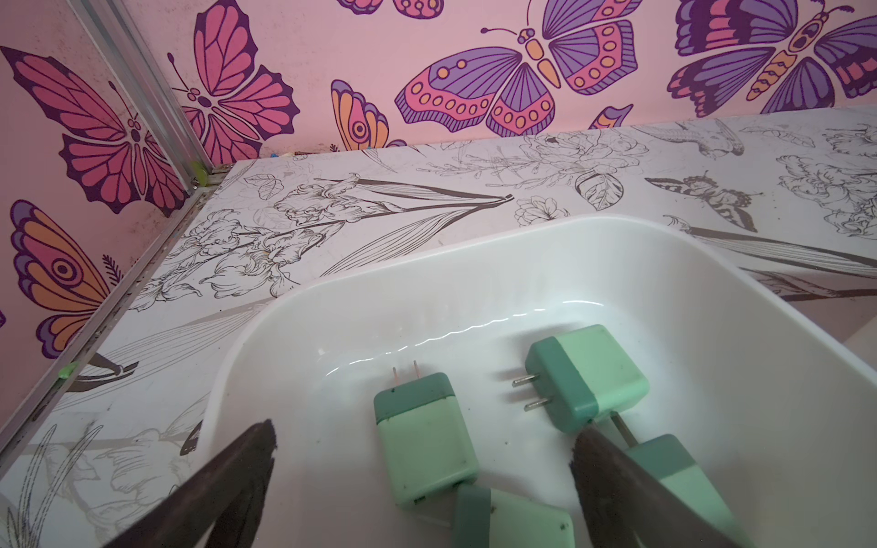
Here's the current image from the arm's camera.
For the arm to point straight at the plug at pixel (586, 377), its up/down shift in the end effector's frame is 2.9 centimeters down.
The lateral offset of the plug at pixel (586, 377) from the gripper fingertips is 8.2 centimeters right.
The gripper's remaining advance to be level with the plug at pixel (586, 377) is 5.4 centimeters.
